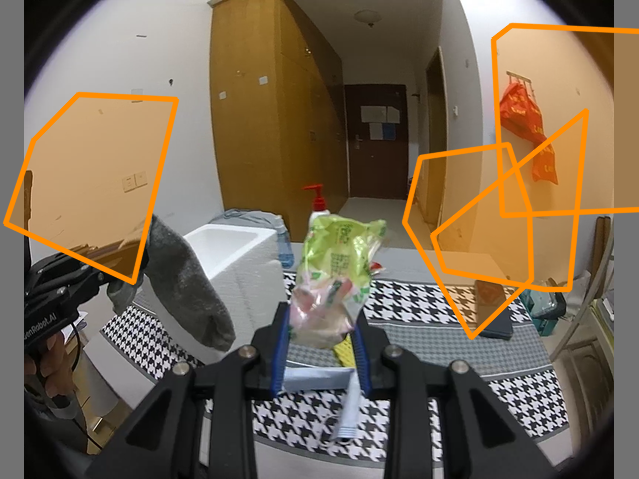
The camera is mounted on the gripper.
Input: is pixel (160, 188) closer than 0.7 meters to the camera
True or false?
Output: false
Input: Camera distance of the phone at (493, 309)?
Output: 0.327 meters
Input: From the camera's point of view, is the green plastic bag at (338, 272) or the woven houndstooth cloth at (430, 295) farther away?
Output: the woven houndstooth cloth
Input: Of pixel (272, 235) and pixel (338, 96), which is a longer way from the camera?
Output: pixel (338, 96)
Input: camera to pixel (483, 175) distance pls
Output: 1.002 meters
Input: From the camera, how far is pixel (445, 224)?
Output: 1.827 meters
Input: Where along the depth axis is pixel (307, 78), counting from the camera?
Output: 1.636 meters
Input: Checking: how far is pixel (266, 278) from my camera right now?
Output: 0.325 meters
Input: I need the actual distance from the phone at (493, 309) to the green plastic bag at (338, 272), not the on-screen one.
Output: 0.402 meters
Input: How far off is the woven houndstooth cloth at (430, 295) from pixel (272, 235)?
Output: 0.325 meters
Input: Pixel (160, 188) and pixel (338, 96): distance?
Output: 2.852 meters
